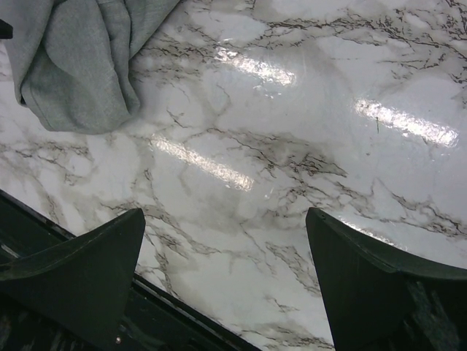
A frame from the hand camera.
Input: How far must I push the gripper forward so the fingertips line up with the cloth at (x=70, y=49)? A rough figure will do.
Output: Roughly 19 cm.
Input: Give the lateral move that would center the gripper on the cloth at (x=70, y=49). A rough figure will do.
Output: Probably 15 cm to the left.
